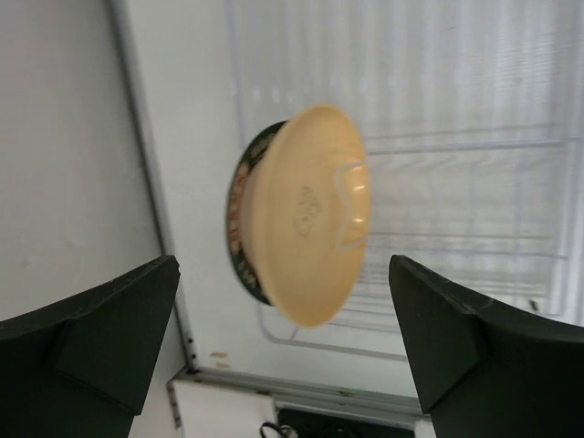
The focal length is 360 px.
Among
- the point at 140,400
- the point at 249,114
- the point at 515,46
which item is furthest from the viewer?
the point at 249,114

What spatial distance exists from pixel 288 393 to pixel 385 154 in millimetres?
374

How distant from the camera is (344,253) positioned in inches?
14.56

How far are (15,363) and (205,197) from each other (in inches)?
17.67

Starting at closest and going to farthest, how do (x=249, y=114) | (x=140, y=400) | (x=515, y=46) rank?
(x=140, y=400) < (x=515, y=46) < (x=249, y=114)

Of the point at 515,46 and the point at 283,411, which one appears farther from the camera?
the point at 283,411

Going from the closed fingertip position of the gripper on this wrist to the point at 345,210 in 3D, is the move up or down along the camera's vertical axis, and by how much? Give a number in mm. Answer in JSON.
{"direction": "up", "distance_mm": 30}

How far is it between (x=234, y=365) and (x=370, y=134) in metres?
0.401

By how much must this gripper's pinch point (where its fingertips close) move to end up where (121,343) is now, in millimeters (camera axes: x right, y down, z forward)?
(-45, 19, -46)

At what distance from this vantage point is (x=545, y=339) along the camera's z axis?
0.060 meters

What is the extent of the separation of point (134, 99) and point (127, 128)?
0.247ft

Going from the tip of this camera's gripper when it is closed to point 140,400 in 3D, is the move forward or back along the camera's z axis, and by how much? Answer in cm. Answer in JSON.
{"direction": "back", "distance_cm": 3.4}

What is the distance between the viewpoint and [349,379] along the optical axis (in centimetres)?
48.4

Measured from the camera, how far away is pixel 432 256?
0.403 m

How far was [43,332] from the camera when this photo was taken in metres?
0.072

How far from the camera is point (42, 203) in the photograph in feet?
1.455

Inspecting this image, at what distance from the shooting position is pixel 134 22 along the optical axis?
47.8 cm

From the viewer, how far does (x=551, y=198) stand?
0.345m

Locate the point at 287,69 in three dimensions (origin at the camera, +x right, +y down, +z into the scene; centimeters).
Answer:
(-0.8, -18.0, 41.5)

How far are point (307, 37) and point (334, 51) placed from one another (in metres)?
0.035

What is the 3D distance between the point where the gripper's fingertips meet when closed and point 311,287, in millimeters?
187

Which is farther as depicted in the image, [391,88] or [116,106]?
[116,106]

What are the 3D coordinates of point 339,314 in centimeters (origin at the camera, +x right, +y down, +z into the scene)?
(5.9, 11.7, 46.5)

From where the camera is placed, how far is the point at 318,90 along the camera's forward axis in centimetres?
40.8

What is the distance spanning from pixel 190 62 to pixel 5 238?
30.4cm

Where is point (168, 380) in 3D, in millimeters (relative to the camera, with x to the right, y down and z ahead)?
(-225, 277, 630)
